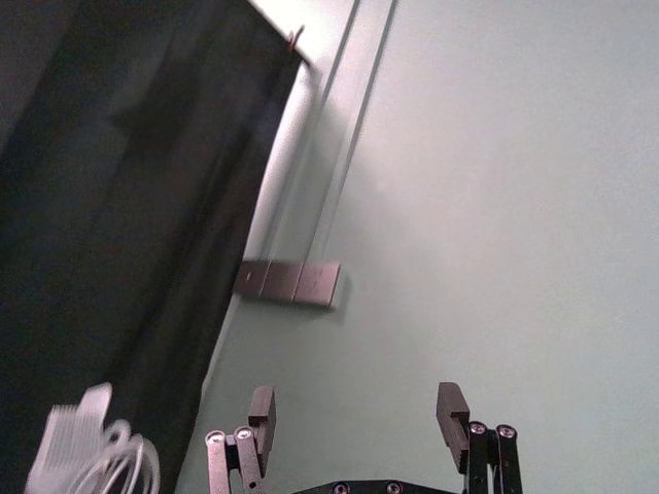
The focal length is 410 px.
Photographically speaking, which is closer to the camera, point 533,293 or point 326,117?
point 533,293

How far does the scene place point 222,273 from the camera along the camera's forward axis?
92.2 cm

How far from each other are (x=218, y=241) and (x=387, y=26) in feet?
2.53

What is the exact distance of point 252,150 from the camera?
1033 millimetres

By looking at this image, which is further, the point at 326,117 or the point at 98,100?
the point at 326,117

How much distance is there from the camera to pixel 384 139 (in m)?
0.96

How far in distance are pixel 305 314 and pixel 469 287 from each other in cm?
33.0

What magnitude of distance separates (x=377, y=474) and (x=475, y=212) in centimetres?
49.8

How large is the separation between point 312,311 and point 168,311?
30.2cm

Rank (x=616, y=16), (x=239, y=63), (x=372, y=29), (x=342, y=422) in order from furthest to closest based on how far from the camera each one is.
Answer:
1. (x=372, y=29)
2. (x=239, y=63)
3. (x=616, y=16)
4. (x=342, y=422)

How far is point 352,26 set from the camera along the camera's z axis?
1.21m

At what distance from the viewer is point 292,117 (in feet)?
3.72

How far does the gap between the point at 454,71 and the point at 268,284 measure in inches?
26.02

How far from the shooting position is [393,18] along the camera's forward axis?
1.14 meters

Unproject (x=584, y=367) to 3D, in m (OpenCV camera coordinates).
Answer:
(0.379, 0.178, 0.596)

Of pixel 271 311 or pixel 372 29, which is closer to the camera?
pixel 271 311

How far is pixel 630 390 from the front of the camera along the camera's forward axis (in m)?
0.56

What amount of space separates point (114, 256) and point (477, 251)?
68.9 centimetres

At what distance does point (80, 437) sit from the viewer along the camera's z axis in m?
0.25

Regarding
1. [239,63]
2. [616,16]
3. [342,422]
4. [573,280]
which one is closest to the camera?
[573,280]

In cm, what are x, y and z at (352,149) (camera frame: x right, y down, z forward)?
(5.9, -24.1, 99.5)

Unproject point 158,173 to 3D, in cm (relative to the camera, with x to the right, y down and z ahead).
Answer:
(-35.8, -15.7, 84.7)

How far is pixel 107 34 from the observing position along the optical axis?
2.600ft
